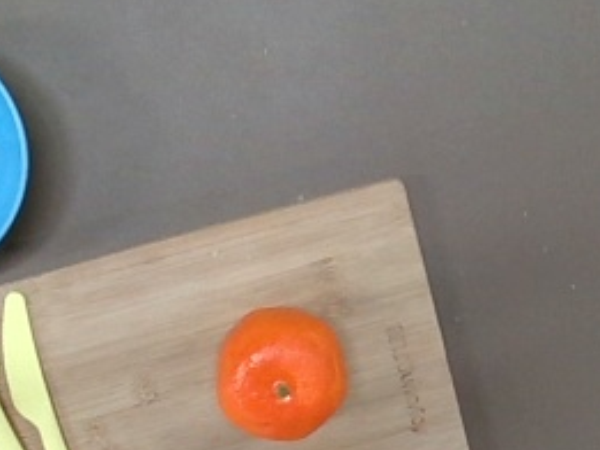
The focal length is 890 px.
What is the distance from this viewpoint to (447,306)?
21.30 inches

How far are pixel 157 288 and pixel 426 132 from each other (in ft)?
0.599

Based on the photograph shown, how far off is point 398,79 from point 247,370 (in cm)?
19.4

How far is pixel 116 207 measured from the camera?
52.9cm

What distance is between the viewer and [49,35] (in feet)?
1.707

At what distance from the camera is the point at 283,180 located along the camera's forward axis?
532 millimetres

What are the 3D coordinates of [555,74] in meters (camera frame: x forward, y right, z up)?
(0.534, 0.150, 0.088)

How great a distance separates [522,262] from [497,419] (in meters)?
0.099

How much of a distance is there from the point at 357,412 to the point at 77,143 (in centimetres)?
22.9

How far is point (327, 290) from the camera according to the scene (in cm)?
52.3

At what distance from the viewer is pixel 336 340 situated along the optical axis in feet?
1.604

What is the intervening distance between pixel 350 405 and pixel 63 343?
0.570 feet

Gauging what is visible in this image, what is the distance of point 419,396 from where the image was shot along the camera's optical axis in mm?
530

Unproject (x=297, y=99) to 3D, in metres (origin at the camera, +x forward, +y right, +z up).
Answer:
(0.529, -0.001, 0.072)

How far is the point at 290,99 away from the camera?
1.734 feet

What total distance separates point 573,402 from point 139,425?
26.9cm

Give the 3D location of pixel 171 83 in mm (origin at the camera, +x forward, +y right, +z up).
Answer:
(525, -74, 81)

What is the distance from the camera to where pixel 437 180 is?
535 millimetres
